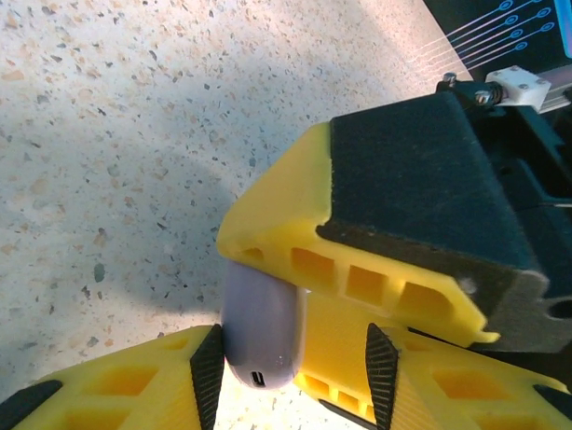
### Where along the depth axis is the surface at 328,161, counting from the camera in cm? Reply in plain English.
About 7.8 cm.

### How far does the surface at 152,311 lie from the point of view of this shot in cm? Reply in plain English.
Depth: 12.1 cm.

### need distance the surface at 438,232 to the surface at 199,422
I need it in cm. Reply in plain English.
I'd say 6.2 cm.

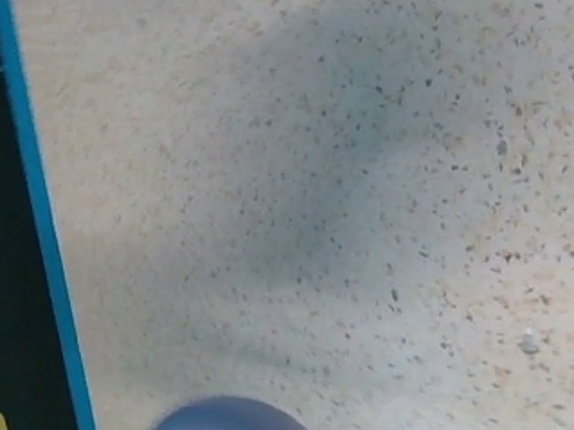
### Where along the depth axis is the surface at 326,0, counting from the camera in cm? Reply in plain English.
About 29.7 cm.

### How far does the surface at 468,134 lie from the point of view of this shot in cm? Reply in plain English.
Depth: 25.4 cm.

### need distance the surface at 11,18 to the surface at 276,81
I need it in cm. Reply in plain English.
I'd say 40.8 cm.

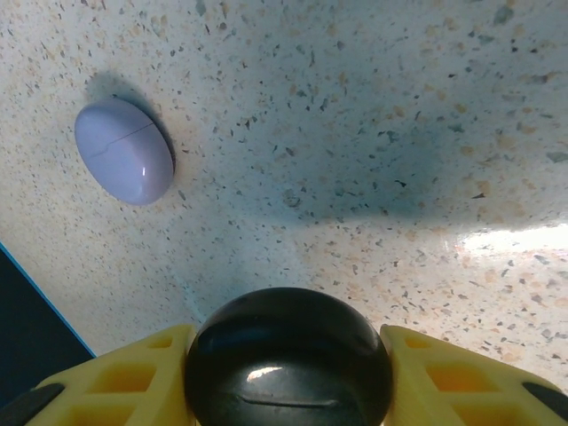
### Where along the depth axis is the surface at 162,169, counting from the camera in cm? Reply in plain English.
About 14.9 cm.

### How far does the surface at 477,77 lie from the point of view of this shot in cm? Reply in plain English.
Depth: 8.2 cm.

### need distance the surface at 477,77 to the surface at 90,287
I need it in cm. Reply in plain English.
I'd say 35.4 cm.

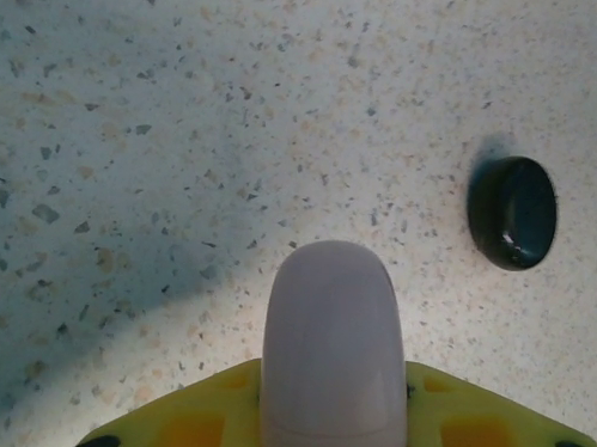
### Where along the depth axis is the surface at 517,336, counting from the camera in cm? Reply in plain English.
About 22.0 cm.

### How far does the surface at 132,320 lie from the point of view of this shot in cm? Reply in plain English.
Depth: 11.2 cm.

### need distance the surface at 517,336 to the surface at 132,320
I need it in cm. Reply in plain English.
I'd say 18.4 cm.

